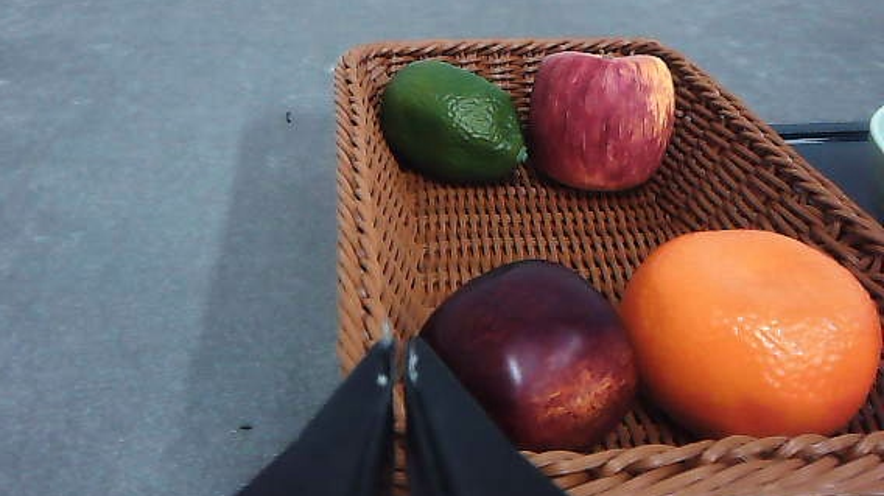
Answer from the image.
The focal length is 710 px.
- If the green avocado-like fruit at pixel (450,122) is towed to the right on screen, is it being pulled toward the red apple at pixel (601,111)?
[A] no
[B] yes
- B
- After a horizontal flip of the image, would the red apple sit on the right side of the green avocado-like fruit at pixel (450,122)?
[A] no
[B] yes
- A
